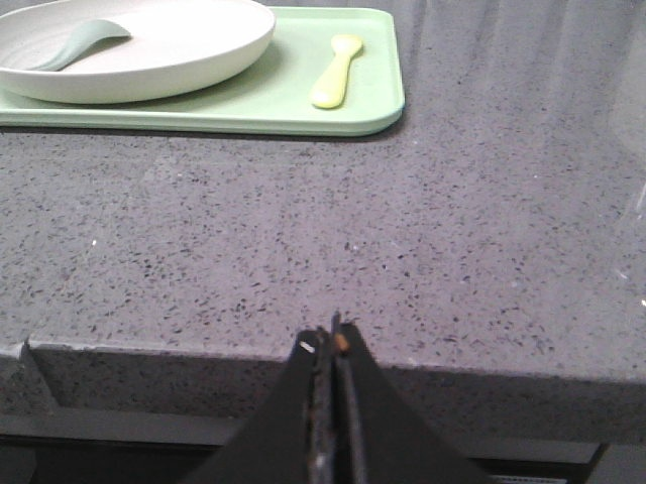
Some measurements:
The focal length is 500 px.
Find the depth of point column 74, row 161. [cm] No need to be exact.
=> Roughly 28 cm.
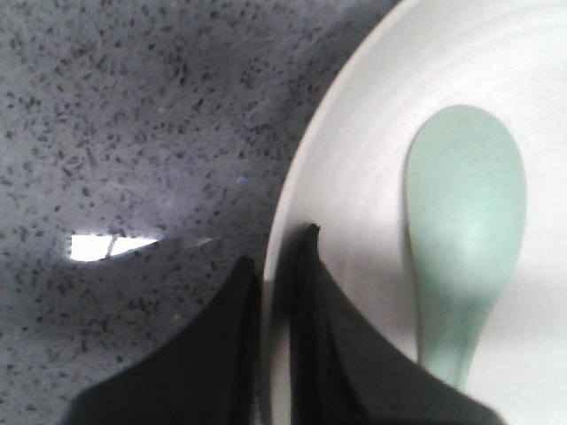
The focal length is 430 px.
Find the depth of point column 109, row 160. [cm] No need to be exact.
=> Roughly 13 cm.
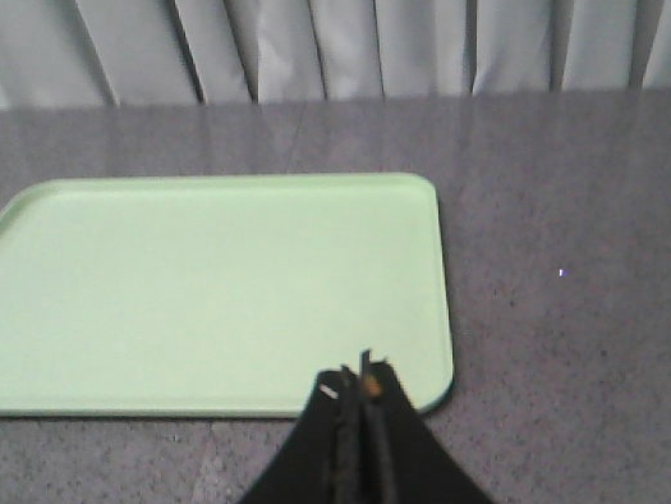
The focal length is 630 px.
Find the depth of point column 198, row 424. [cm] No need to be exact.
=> Roughly 38 cm.
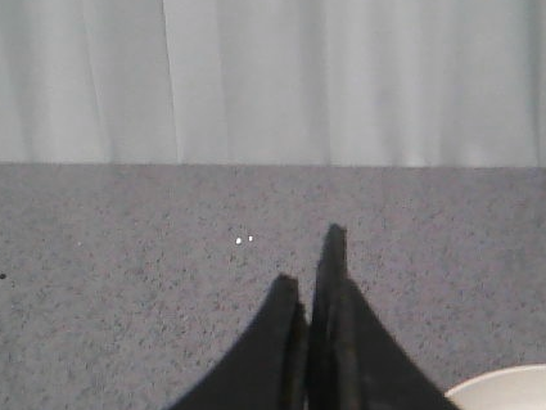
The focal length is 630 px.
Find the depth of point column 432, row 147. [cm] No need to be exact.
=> Roughly 73 cm.
